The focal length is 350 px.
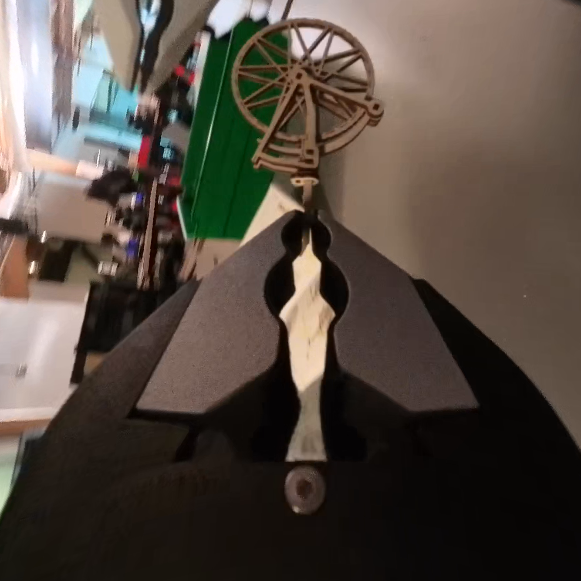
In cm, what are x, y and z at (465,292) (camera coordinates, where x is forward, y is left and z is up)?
(20.0, -10.3, 0.1)

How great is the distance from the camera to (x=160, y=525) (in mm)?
52

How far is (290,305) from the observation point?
395 mm

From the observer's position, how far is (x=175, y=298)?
93 millimetres

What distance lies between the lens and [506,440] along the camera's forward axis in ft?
0.202

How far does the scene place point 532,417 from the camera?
0.211ft

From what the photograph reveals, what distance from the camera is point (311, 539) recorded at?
0.050m

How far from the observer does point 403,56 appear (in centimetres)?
26.1

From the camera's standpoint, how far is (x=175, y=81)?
14.244 ft

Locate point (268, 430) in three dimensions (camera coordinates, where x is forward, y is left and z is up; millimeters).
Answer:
(393, 21, -141)

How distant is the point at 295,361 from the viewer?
1.172 ft

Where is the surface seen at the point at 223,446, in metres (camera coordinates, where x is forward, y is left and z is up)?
(0.063, 0.011, -0.025)

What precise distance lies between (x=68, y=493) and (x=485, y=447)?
0.217 ft

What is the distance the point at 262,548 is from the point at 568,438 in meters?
0.053

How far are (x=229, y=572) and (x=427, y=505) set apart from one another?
27 mm
